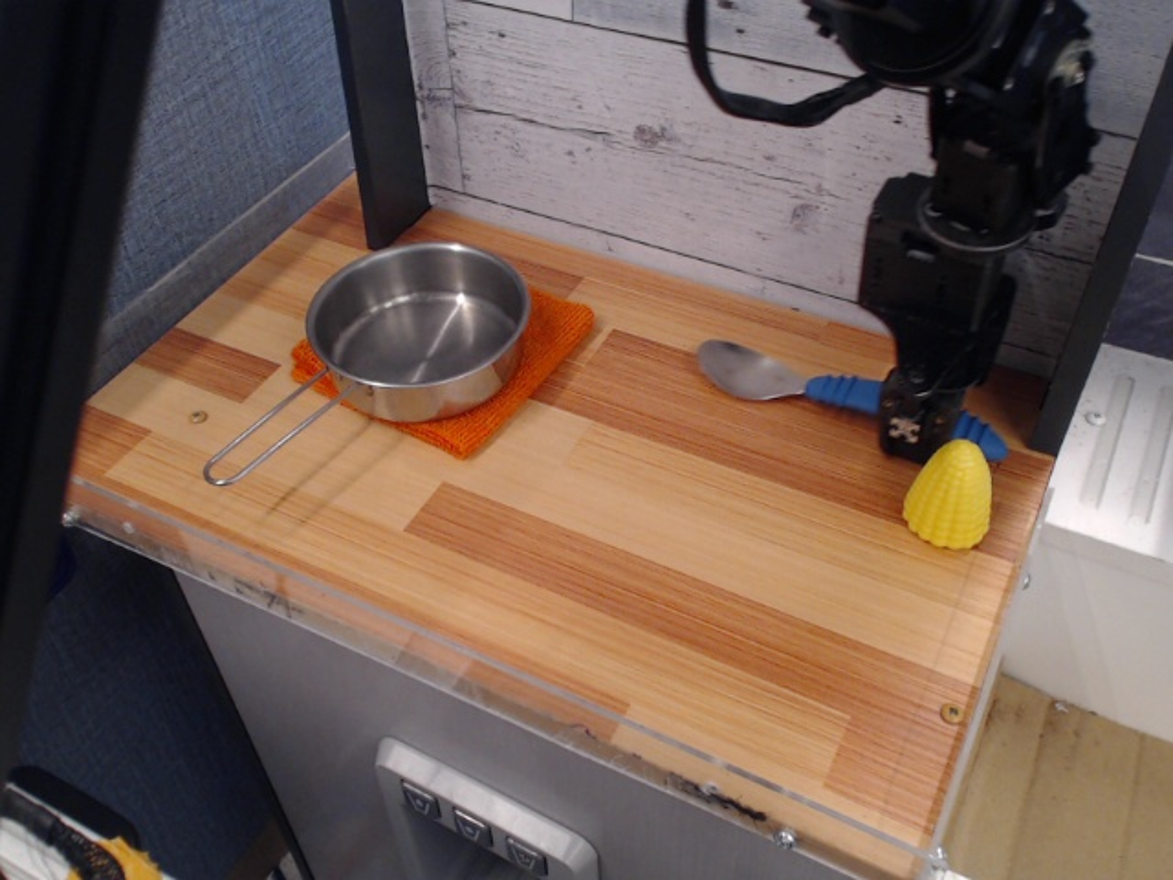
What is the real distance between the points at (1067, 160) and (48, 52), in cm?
33.6
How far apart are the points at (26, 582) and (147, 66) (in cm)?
7.5
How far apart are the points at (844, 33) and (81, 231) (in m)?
0.226
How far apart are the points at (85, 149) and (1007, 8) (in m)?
0.229
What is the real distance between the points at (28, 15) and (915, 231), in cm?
33.3
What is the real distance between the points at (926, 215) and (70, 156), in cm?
32.7
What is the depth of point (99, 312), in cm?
14.8
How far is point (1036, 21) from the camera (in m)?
0.314
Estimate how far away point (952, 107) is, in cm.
38.7
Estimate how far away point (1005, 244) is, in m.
0.387
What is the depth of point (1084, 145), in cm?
37.9
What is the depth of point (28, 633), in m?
0.165
